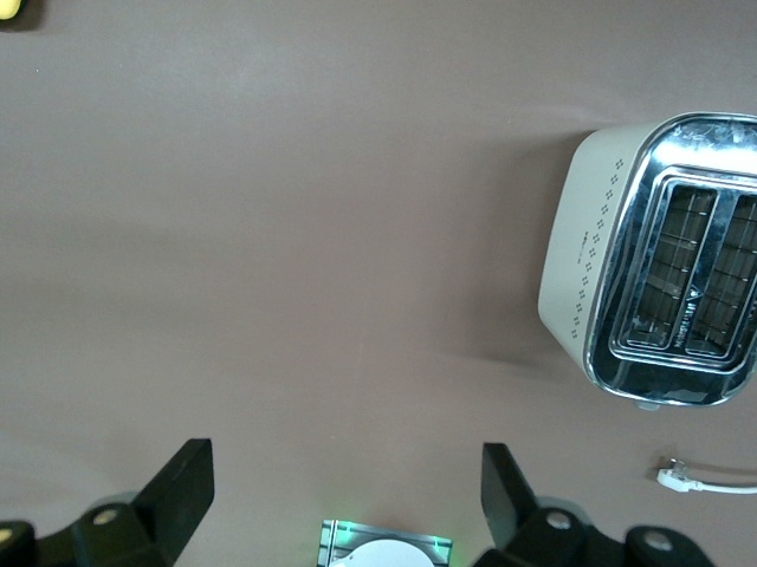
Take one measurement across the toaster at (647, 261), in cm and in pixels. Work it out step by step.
Physical span ≈ 24.9 cm
Edges: (647, 124), (647, 406)
Span in the image = 406 − 124 = 282 px
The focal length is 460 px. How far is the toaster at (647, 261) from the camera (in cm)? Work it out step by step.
Distance from the camera = focal length × physical span / span in the image = 460 × 24.9 / 282 = 40.6 cm
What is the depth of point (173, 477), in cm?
12.3
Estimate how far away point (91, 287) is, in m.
0.606
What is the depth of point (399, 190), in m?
0.551
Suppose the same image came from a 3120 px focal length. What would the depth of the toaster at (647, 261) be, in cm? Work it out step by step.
Distance from the camera = focal length × physical span / span in the image = 3120 × 24.9 / 282 = 275.5 cm
